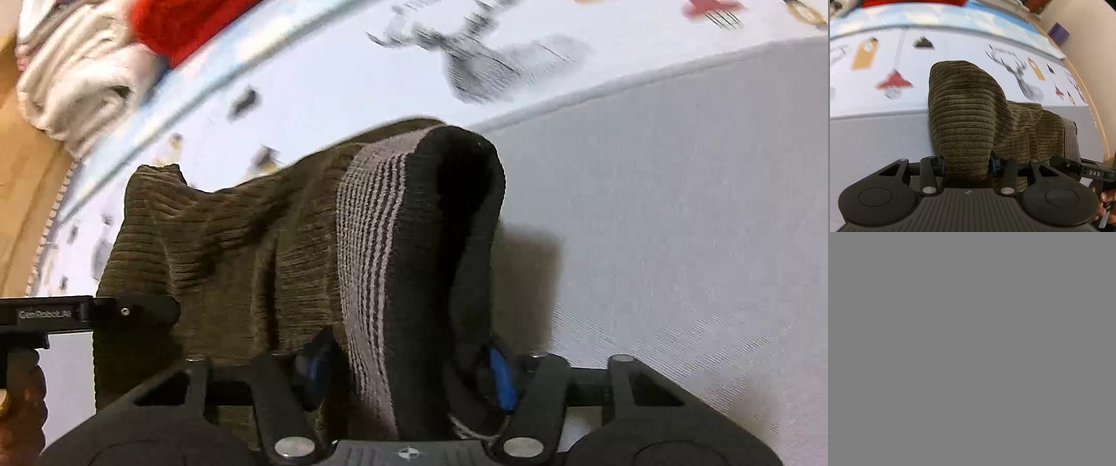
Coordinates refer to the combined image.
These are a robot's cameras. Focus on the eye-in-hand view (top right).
**Question:** Is the spot at pixel 1018,16 nearer the camera than the bed sheet at pixel 874,142, or is it the reverse?
**Answer:** bed sheet at pixel 874,142

**Question:** Need to know the nearer one: the spot at pixel 931,14 or the printed bedsheet at pixel 883,135.
**Answer:** printed bedsheet at pixel 883,135

**Question:** Tell me if the spot at pixel 904,64 is farther away than the spot at pixel 1068,37. Return a boolean.
**Answer:** False

**Question:** For this photo, is the spot at pixel 1053,111 or the spot at pixel 941,165 closer to the camera?
**Answer:** spot at pixel 941,165

**Question:** I want to know how far the spot at pixel 956,143 is from the camera. Measure in centimeters. Just the number.
**Answer:** 12

